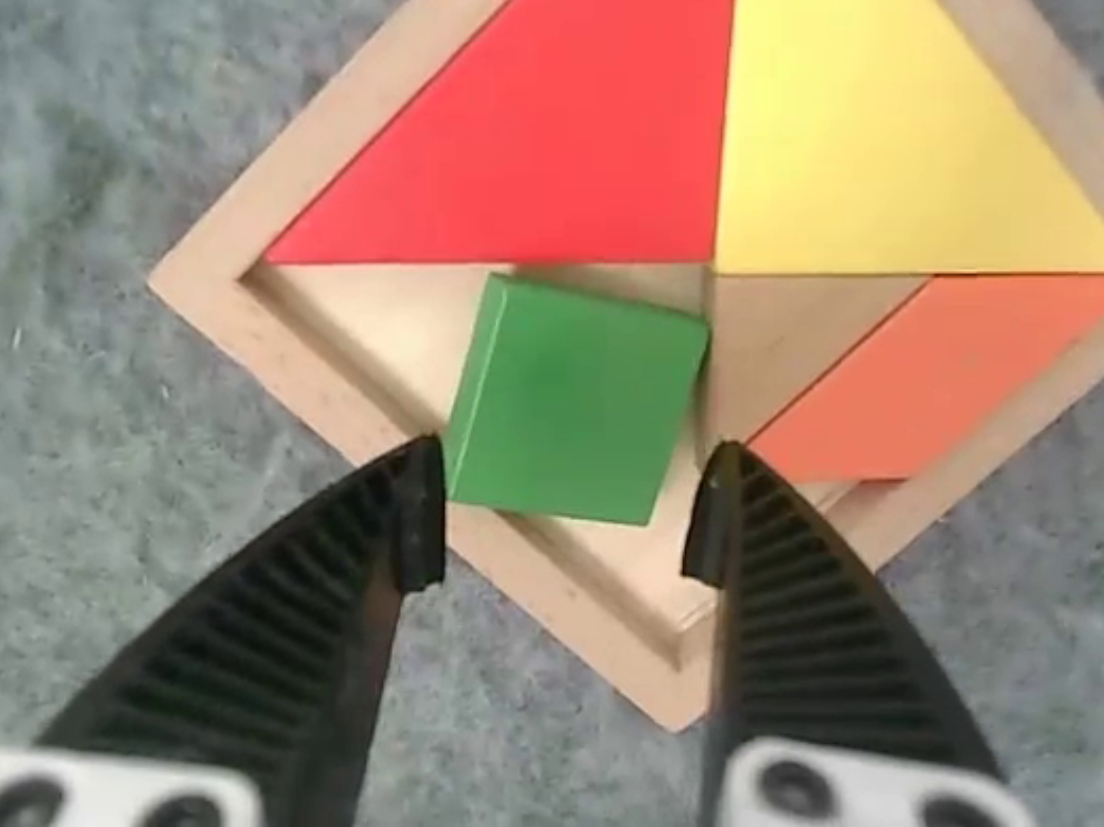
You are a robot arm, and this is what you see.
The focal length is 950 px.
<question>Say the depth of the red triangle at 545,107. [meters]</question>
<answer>0.139 m</answer>
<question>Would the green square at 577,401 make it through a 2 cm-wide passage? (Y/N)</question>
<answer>N</answer>
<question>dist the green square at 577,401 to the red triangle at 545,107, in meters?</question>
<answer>0.046 m</answer>
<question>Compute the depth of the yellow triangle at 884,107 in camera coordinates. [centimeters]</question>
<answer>14.3 cm</answer>
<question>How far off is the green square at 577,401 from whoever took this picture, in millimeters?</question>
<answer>152 mm</answer>
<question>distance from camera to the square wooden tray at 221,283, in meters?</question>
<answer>0.144 m</answer>
